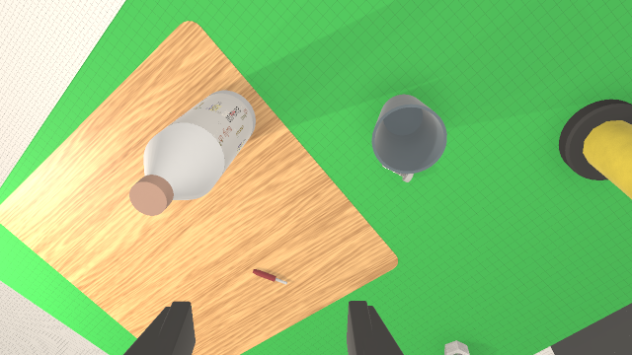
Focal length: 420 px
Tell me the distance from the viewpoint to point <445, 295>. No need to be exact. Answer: 598 mm from the camera.
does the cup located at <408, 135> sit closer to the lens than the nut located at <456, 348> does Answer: yes
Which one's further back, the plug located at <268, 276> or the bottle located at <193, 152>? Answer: That would be the plug.
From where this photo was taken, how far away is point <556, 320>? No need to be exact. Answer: Point <556, 320> sits about 597 mm away.
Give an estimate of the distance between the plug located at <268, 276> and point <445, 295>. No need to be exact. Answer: The distance is about 253 mm.
